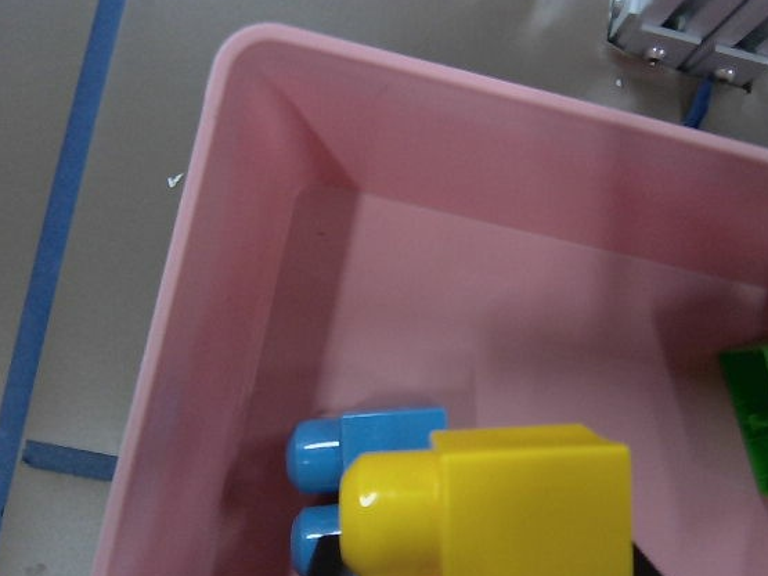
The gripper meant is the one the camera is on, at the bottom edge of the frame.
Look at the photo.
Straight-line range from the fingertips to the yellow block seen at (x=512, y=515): 3.0 cm.
